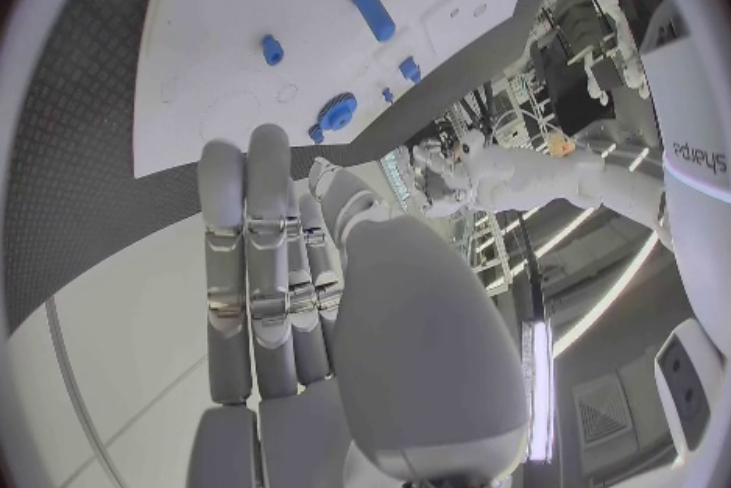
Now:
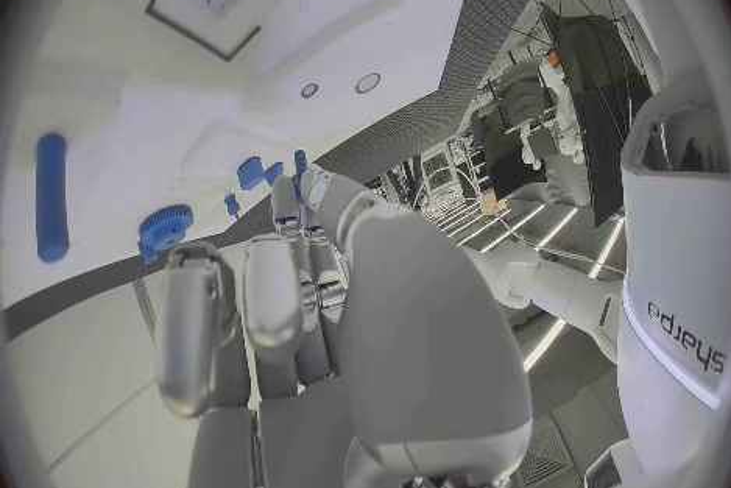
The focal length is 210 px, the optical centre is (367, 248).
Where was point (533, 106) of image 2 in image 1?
[590, 34]
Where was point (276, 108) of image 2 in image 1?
[437, 21]
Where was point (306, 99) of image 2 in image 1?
[451, 18]
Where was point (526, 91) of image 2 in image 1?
[581, 17]
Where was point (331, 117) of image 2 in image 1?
[456, 33]
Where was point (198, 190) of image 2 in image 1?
[370, 81]
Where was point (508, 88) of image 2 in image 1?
[564, 15]
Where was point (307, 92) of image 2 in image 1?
[453, 14]
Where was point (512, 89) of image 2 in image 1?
[567, 16]
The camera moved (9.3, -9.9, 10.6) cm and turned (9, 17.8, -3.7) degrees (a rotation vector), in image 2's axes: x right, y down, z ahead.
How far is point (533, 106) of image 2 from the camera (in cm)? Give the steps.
Match in image 1: (590, 34)
Lens distortion: too large to triangulate
Estimated depth: about 106.2 cm
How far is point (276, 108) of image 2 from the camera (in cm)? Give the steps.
Match in image 1: (437, 21)
Lens distortion: too large to triangulate
Estimated depth: about 12.6 cm
